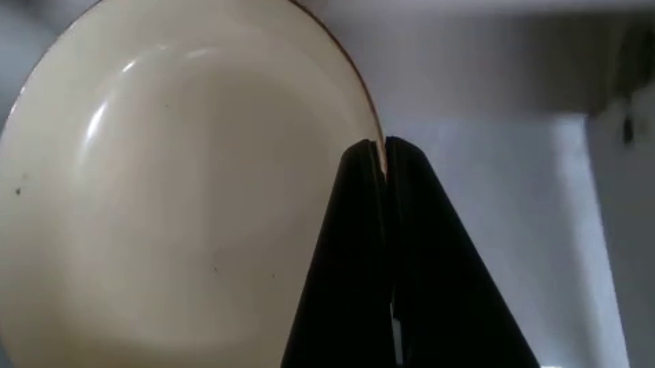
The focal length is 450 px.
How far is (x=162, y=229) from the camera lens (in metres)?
0.156

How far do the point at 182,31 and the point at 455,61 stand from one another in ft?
1.215

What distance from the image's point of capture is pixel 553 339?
549 mm

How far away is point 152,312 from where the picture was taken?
152mm

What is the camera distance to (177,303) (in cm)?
15.2

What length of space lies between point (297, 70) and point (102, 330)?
0.104 meters

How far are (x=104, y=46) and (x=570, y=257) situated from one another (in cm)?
56.0

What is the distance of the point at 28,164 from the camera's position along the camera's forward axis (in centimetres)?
15.1

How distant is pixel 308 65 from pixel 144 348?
10.3 cm

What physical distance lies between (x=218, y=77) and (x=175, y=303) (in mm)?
76

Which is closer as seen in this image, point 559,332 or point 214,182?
point 214,182

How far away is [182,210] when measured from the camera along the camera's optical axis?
155mm

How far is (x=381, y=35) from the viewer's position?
0.480 metres

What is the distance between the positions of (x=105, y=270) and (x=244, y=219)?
50 millimetres

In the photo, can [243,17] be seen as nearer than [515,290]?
Yes

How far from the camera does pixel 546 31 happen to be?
433mm

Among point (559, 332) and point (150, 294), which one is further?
point (559, 332)

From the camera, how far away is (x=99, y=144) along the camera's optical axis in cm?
15.9

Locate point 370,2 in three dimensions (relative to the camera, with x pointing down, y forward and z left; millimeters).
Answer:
(-86, 208, -20)

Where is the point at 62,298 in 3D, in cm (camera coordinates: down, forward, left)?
(3.7, 15.1, 8.5)

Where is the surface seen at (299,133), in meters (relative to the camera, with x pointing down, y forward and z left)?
(-0.016, 0.142, 0.009)
